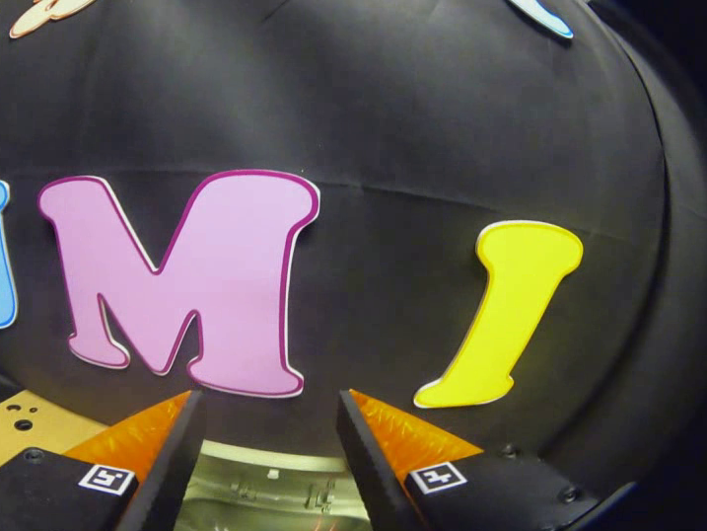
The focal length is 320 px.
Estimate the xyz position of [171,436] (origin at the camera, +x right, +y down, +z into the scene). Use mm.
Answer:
(-61, 72, 85)

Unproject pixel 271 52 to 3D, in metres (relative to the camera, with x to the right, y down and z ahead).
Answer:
(-0.061, -0.231, 0.233)

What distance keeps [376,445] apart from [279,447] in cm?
40.3

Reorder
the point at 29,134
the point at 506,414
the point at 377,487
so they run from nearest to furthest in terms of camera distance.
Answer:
the point at 377,487 < the point at 29,134 < the point at 506,414

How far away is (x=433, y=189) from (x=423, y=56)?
0.154m

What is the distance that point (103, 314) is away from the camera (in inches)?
11.52

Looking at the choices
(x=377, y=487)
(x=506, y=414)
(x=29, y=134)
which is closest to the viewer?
(x=377, y=487)

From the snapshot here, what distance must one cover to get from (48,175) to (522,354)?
63.8 cm

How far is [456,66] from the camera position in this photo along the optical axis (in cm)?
24.9

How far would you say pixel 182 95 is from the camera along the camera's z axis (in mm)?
233

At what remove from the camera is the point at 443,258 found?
30.4cm

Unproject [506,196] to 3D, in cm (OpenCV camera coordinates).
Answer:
(15.9, -7.5, 28.8)

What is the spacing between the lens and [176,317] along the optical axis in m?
0.300

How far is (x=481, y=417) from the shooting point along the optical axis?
39.6 centimetres

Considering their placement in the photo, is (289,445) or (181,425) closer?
(181,425)

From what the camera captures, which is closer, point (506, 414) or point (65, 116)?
point (65, 116)

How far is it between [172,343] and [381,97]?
0.371 meters

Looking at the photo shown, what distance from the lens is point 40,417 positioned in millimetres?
377

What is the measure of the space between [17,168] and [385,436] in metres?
0.501

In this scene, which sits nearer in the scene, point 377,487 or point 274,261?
point 377,487

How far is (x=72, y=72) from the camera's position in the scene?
19.4 centimetres

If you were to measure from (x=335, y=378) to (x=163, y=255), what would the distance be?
24.5cm

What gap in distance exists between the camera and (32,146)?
0.210m
